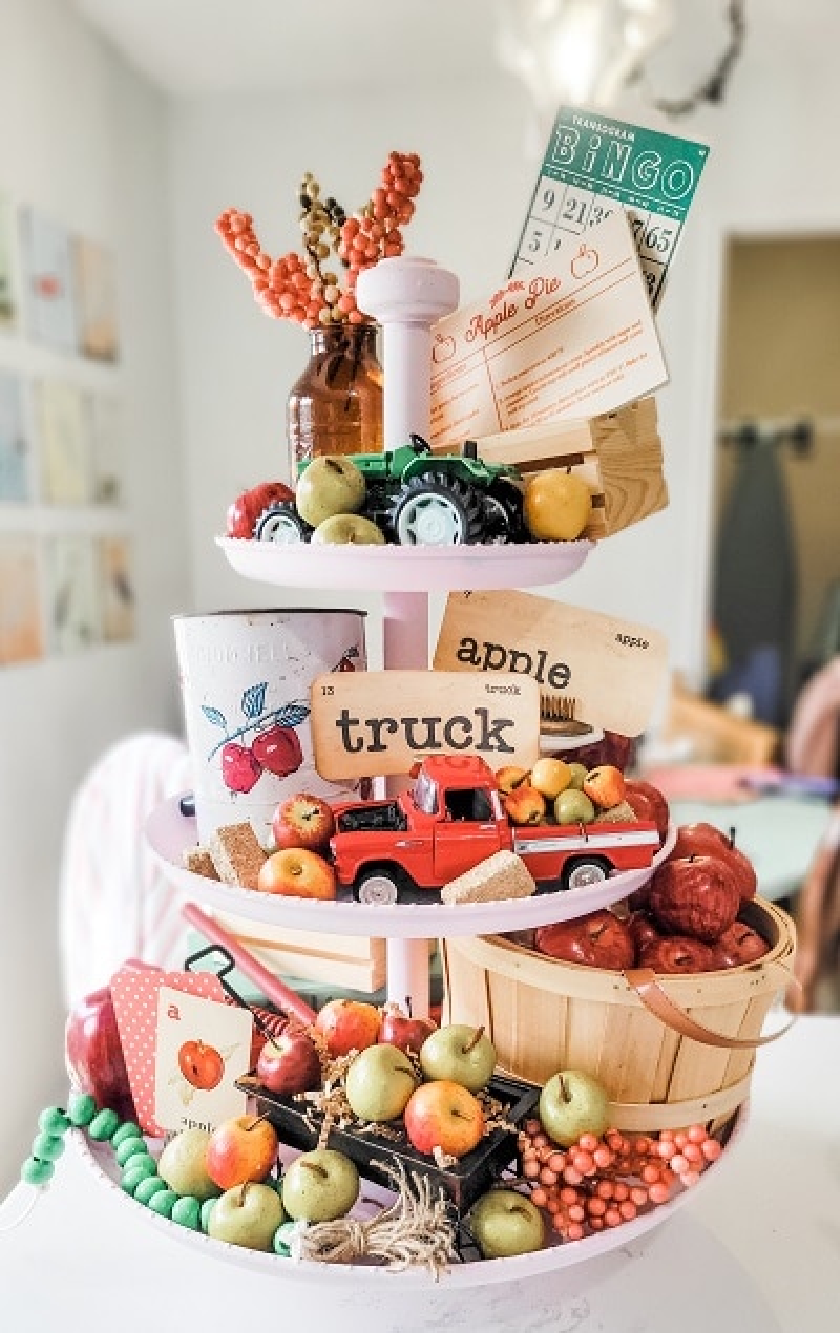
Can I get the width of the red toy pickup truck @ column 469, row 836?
2.5 inches
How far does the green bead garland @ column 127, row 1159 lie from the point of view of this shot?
32.3 inches
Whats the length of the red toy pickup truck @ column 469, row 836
6.7 inches
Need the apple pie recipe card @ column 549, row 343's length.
5.7 inches
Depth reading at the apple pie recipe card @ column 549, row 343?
32.7 inches
